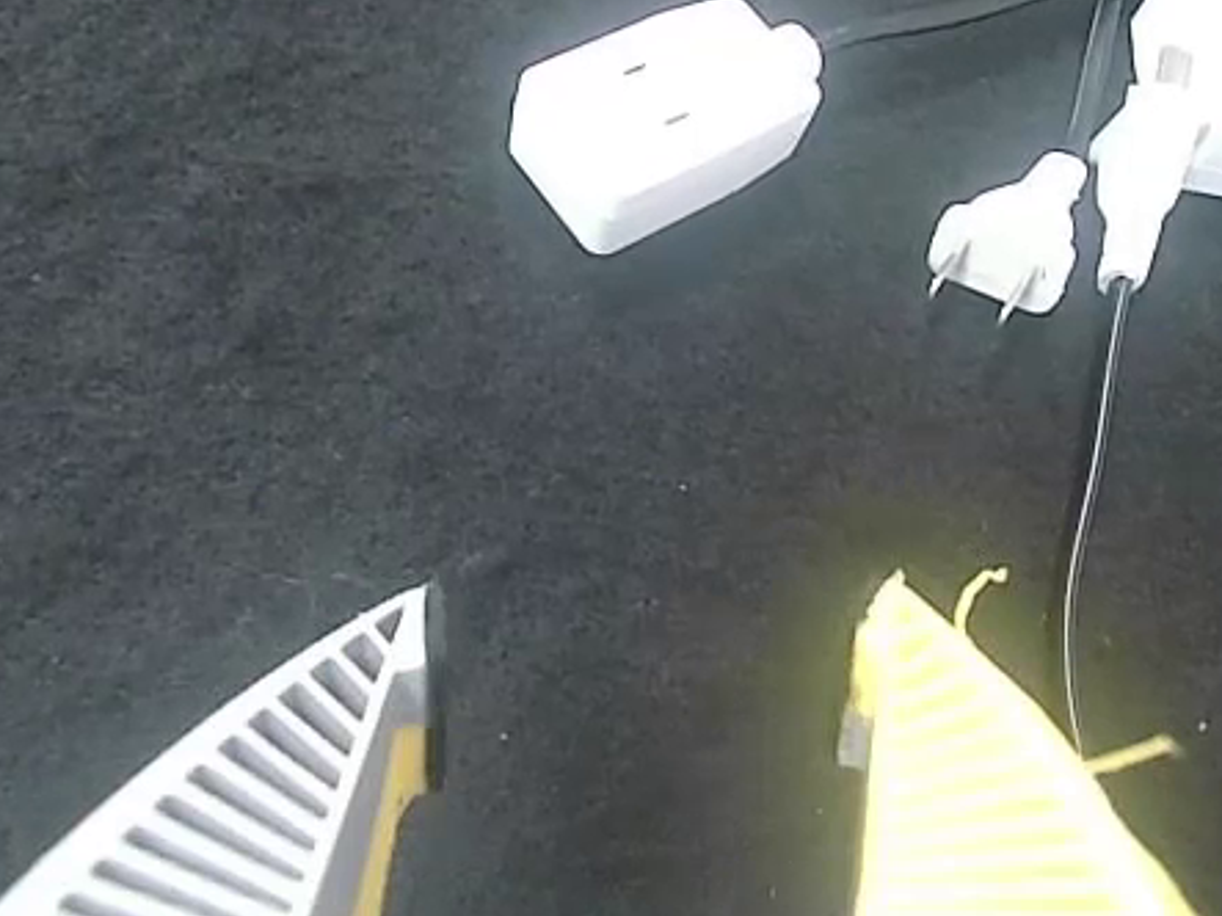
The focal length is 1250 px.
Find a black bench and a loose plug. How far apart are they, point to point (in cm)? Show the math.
Black bench: at (75, 299), depth ≈ 19.7 cm
Loose plug: at (1013, 244), depth ≈ 22.5 cm
Offset across the image ≈ 15.7 cm
Depth offset = 22.5 - 19.7 = 2.8 cm
Distance = √(offset across the image² + depth offset²) = √(15.7² + 2.8²) = 15.9 cm
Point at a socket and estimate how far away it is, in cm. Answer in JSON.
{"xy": [663, 114], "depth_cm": 20.9}
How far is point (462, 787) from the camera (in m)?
0.17
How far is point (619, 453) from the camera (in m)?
0.20
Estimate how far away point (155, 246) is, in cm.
20.4
